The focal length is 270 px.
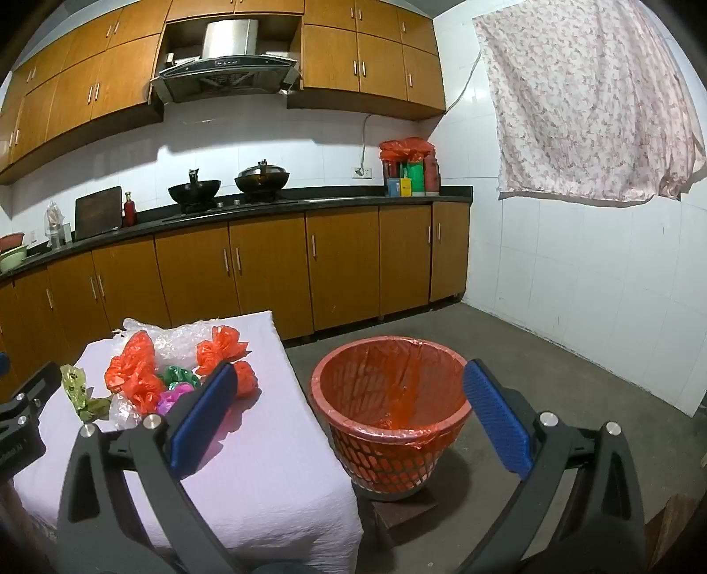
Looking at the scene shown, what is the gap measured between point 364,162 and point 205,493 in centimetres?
208.6

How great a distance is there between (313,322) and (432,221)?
37.04 inches

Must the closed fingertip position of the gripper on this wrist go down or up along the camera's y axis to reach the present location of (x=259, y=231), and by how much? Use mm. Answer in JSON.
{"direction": "up", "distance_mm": 305}

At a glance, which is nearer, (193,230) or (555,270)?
(193,230)

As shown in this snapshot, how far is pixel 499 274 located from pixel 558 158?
84.5 cm

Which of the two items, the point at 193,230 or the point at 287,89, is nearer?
the point at 193,230

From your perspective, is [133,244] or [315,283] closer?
[133,244]

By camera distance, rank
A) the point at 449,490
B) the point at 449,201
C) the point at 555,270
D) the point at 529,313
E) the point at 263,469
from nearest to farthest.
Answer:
1. the point at 263,469
2. the point at 449,490
3. the point at 555,270
4. the point at 529,313
5. the point at 449,201

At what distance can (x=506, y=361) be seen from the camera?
1.189 metres

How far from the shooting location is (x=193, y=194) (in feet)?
3.870

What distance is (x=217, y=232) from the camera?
44.55 inches

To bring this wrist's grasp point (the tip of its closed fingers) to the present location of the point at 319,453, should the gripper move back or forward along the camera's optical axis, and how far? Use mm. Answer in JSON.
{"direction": "forward", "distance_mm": 148}

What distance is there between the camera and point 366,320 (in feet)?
5.431

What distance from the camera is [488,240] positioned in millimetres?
1631

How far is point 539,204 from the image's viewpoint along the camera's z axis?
1217mm

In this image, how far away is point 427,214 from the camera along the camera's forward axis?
1.581 metres

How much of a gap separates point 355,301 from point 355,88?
4.379 ft

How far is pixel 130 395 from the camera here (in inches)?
10.57

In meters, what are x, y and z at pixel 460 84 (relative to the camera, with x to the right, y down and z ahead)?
(0.789, -1.487, 1.443)

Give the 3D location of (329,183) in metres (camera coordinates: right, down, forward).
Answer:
(-0.162, -0.754, 1.844)

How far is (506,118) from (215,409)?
1.855 metres

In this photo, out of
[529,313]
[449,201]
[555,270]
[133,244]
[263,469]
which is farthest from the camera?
[449,201]

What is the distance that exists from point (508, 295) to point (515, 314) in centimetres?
13.0

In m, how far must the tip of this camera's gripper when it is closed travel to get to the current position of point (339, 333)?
1.495

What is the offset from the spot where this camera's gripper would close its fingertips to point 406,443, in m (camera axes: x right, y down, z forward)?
(0.067, 0.160, 0.170)

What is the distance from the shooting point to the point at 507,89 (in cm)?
113.3

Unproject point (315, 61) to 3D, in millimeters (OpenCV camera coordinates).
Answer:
(-224, -1368, 1201)
